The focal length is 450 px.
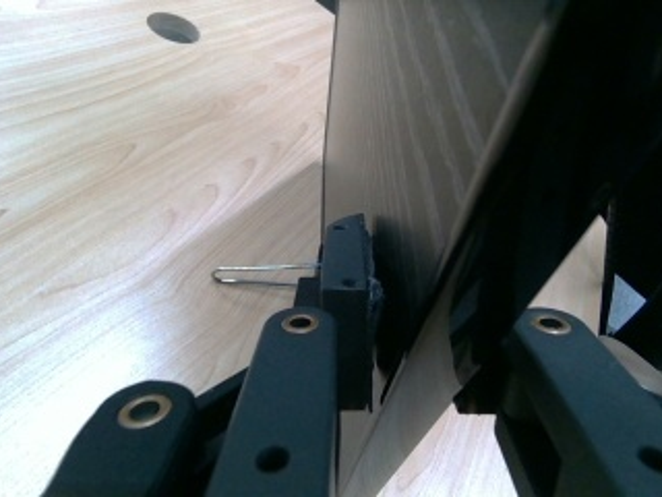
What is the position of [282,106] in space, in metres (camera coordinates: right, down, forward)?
(-0.046, -0.137, 0.437)

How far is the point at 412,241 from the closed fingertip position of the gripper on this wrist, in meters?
0.032

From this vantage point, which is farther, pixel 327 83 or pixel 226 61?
pixel 327 83

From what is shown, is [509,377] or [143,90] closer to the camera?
[509,377]

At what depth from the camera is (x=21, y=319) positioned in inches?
9.38

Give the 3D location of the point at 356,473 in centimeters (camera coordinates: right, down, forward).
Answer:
(0.8, 6.4, 12.8)

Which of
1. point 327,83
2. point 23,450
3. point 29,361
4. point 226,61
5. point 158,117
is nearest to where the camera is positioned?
point 23,450

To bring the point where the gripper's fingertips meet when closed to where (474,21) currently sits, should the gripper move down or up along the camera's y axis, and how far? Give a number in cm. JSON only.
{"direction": "up", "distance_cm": 3.1}

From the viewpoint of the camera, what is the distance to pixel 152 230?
0.300m

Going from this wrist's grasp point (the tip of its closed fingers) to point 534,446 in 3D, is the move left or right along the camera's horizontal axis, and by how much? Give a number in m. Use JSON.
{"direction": "right", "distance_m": 0.017}

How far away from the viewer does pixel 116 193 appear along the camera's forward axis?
1.006ft

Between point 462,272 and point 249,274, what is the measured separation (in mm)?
260

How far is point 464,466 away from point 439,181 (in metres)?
0.276

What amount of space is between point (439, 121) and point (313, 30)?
55.2cm

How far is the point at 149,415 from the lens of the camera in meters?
0.063

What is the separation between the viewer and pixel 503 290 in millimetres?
61

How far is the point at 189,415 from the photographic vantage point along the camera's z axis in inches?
2.40

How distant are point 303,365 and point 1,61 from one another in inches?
15.31

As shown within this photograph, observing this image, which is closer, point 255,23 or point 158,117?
point 158,117

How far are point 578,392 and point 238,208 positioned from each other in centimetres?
30.3

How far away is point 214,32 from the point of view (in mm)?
469

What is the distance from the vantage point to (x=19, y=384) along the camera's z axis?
0.726 ft

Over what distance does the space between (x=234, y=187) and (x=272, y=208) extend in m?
0.032

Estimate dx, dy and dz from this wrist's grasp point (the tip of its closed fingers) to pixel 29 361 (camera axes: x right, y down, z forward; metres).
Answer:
(-0.164, 0.054, 0.117)

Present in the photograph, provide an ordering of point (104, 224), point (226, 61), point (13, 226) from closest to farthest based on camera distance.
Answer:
1. point (13, 226)
2. point (104, 224)
3. point (226, 61)

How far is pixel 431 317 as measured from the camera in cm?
6.8

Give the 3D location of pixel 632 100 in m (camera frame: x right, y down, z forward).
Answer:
(0.028, -0.014, 0.040)
